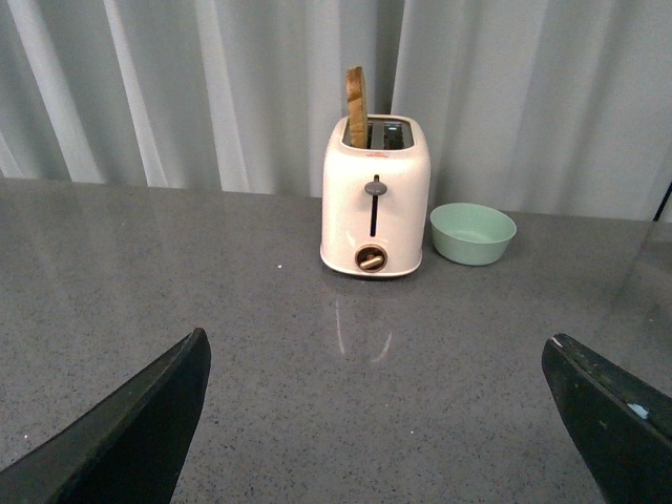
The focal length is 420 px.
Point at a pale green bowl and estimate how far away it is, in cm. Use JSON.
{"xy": [475, 225], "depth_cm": 65.6}
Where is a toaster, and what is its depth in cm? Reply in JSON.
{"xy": [374, 186], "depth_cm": 45.3}
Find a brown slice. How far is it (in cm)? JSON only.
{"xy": [355, 88], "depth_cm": 49.6}
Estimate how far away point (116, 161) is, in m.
0.806
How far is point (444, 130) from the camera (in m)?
0.697
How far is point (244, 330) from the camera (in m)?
0.465
